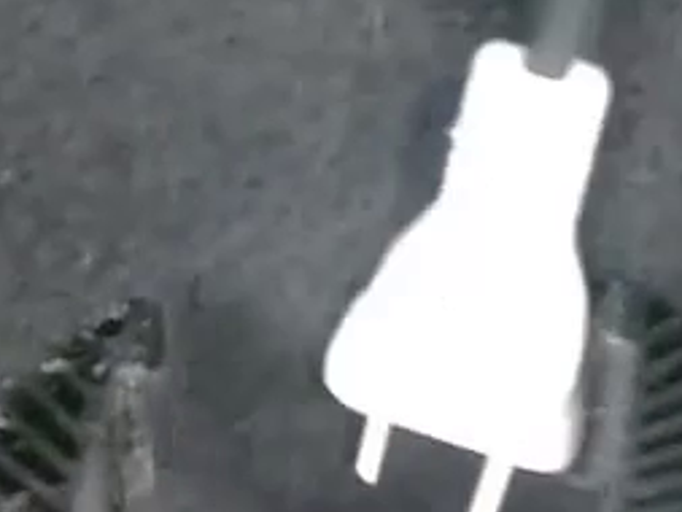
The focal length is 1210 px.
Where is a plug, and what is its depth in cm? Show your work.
Pixel: (454, 348)
Edge pixels: (375, 273), (587, 291)
Size in the image = sqrt((587 - 375)^2 + (291 - 273)^2) = 213 px
True size ≈ 2.0 cm
Depth = focal length * true size / size in the image = 1210 * 2.0 / 213 = 11.4 cm
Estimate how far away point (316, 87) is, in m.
0.11
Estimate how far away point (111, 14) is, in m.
0.11
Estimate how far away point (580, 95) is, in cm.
10.9
